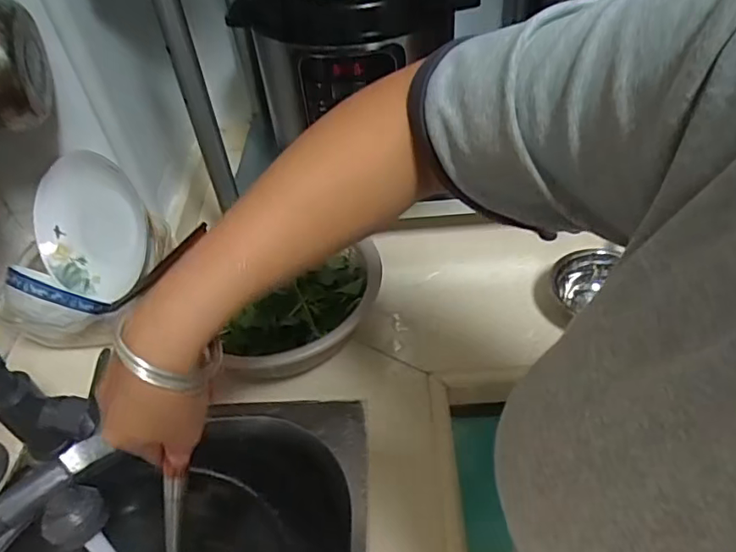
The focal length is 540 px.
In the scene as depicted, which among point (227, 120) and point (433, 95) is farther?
point (227, 120)

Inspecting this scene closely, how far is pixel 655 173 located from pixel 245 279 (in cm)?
21.6

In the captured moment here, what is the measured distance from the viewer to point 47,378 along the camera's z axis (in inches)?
28.32

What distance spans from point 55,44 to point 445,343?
24.17 inches

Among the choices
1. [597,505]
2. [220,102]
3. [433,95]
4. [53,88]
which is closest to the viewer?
[597,505]

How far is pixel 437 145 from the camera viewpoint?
0.313 metres

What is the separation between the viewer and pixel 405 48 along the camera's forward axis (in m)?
0.676

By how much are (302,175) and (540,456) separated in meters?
0.195

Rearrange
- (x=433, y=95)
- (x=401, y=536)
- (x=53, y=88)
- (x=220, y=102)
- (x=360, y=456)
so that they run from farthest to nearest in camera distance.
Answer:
(x=220, y=102) > (x=53, y=88) > (x=360, y=456) > (x=401, y=536) > (x=433, y=95)

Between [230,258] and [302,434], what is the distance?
36.7 cm

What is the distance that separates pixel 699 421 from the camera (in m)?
0.187

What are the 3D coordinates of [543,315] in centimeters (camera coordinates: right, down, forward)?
(23.1, 5.2, 71.5)

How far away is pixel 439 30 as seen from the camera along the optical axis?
709 mm

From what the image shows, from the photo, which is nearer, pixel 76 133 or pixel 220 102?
pixel 76 133

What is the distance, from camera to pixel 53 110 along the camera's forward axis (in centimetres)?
73.1

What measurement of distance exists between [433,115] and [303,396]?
1.413 feet

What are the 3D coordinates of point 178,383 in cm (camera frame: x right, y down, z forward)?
(-10.7, 6.1, 30.6)

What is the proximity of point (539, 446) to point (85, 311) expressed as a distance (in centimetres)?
62.7

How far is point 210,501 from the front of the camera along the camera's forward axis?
0.548 m

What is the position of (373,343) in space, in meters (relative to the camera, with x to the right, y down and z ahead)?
(0.007, 0.087, 0.705)

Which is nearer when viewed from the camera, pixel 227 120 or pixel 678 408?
pixel 678 408

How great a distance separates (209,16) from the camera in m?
0.890

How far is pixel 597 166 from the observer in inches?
9.44
